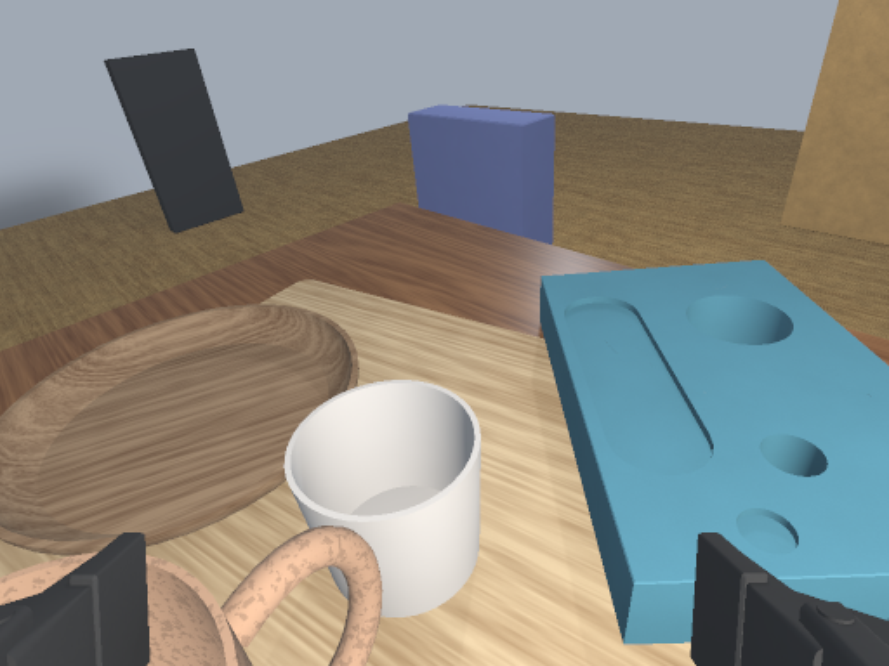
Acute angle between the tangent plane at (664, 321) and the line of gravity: 90 deg
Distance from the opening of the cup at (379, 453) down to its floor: 5.8 centimetres
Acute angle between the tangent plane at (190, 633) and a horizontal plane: 89 deg
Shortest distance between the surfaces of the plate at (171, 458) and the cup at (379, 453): 2.4 centimetres
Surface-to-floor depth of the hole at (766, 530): 0.3 centimetres
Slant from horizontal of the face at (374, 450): 86 deg
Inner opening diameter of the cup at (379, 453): 6.6 centimetres
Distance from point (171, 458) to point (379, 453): 12.1 centimetres
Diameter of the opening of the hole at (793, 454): 2.2 centimetres
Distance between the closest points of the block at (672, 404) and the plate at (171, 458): 11.0 centimetres
